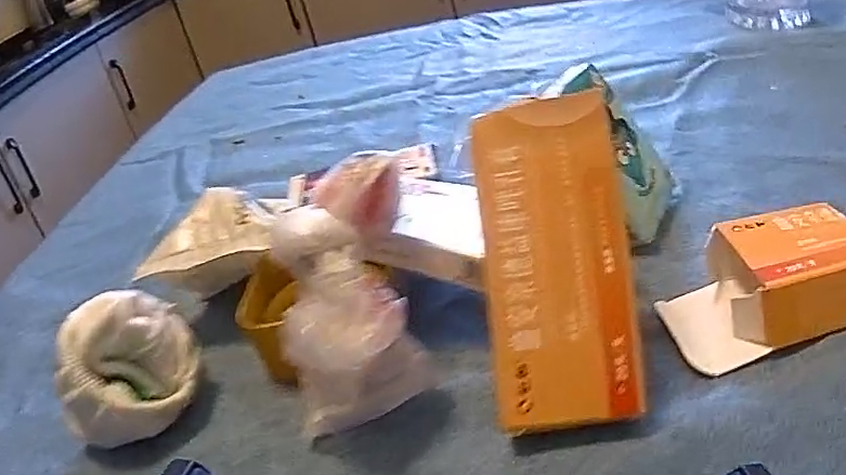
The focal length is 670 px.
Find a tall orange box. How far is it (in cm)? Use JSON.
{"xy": [565, 272], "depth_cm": 20.8}
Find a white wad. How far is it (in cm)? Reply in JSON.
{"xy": [129, 364], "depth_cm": 24.3}
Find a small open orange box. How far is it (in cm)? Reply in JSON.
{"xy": [793, 282], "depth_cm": 21.7}
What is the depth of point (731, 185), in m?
0.32
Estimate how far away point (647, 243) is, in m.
0.29
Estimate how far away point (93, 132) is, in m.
1.25
